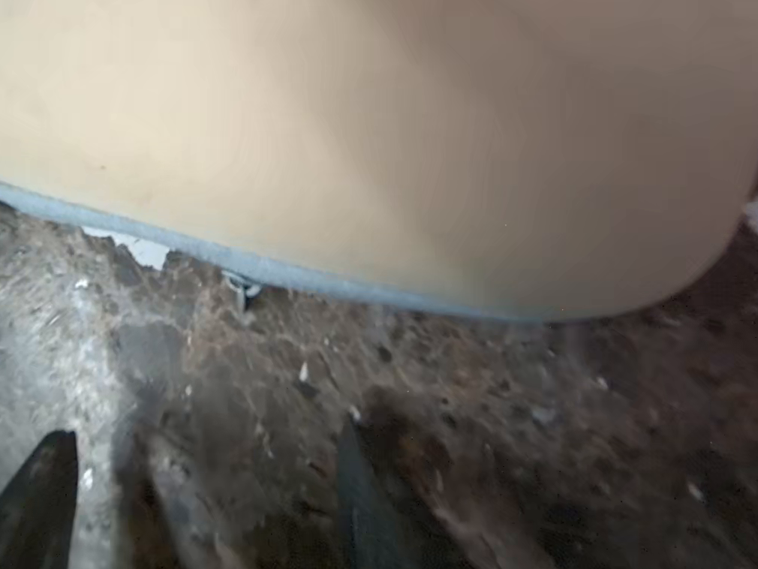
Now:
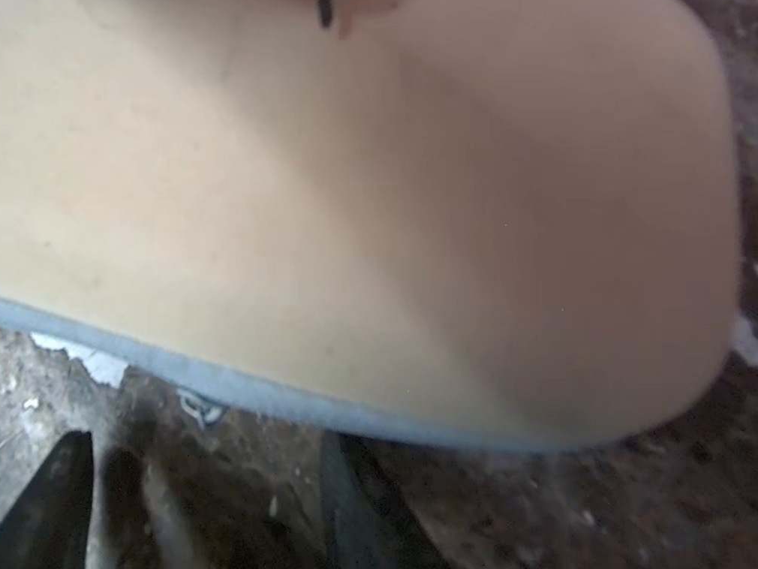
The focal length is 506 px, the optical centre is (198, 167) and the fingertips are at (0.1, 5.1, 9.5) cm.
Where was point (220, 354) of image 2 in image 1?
[258, 247]
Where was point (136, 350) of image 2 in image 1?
[186, 242]
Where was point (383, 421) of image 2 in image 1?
[401, 297]
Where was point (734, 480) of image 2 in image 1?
[747, 350]
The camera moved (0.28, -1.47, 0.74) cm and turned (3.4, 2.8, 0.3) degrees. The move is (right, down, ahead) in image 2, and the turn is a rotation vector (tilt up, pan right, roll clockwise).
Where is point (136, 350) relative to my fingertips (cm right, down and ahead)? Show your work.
In image 1: (186, 242)
Lens distortion: small, but non-square pixels can throw off triangulation
Depth by eye ≈ 8.5 cm
Right of the camera ≈ -1.0 cm
Down from the camera ≈ 2.9 cm
Offset = (right, down, depth) - fingertips = (-1.0, 2.9, 8.5) - (0.1, 5.1, 9.5) = (-1.1, -2.2, -1.0) cm
Between the fingers? no
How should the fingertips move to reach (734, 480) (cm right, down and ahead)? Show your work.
In image 1: (747, 350)
Lens distortion: small
Corrected for the turn = (747, 350) rotated by (-3.4, -2.8, -0.3) degrees = (708, 372)
Shift in y = 372 - 480 = -108 px
Pixels from centre = 372 - 167 = 205 px
Depth = (focal length * move down - pixels from centre * move ahead) / shift = (506 * (-1.47) - 205 * 0.74) / (-108) = (-743.82 - 151.7) / (-108) = -895.52 / (-108) = 8.3 cm
Right of the camera ≈ 8.9 cm
Down from the camera ≈ 4.8 cm
Offset = (right, down, depth) - fingertips = (8.9, 4.8, 8.3) - (0.1, 5.1, 9.5) = (8.8, -0.3, -1.2) cm
Between the fingers? no
